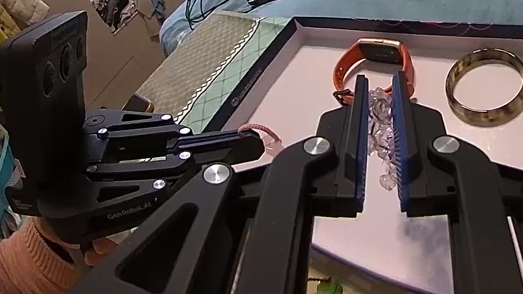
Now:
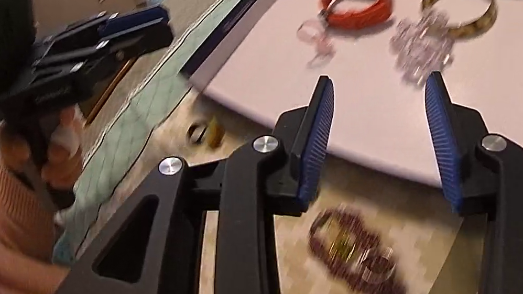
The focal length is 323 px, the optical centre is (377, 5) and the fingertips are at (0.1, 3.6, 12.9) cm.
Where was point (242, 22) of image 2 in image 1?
[251, 95]
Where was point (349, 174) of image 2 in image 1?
[372, 278]
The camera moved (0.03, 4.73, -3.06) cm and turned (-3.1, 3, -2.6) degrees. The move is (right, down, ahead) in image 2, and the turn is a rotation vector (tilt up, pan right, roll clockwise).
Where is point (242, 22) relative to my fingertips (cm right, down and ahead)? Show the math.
Same point in image 1: (251, 95)
Lens distortion: too large to triangulate
Estimated depth ≈ 31.6 cm
Right of the camera ≈ -14.1 cm
Down from the camera ≈ 1.7 cm
Offset = (right, down, depth) - fingertips = (-14.1, 1.7, 31.6) - (0.1, 3.6, 12.9) = (-14.2, -1.9, 18.7) cm
Between the fingers? no
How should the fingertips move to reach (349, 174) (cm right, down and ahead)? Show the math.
Same point in image 1: (372, 278)
Lens distortion: too large to triangulate
Estimated depth ≈ 18.0 cm
Right of the camera ≈ -1.8 cm
Down from the camera ≈ 10.5 cm
Offset = (right, down, depth) - fingertips = (-1.8, 10.5, 18.0) - (0.1, 3.6, 12.9) = (-1.9, 6.9, 5.1) cm
Between the fingers? no
